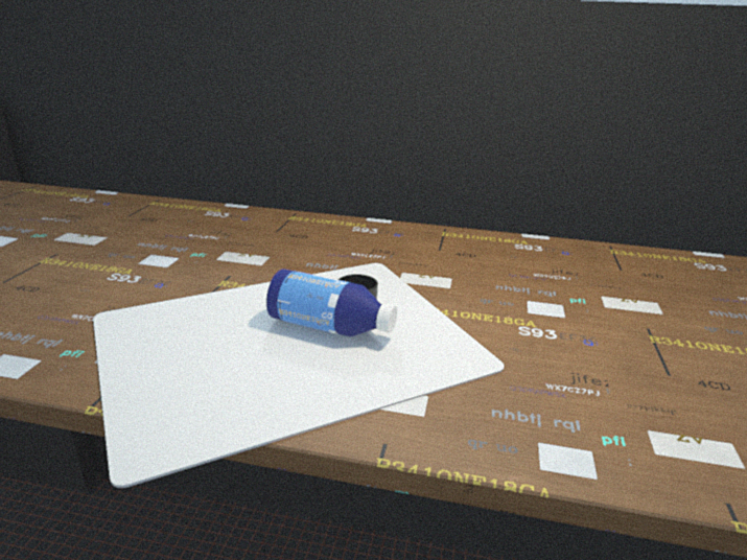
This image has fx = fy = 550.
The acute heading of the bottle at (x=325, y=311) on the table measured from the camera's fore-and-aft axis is 69°.
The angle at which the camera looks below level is 26°.
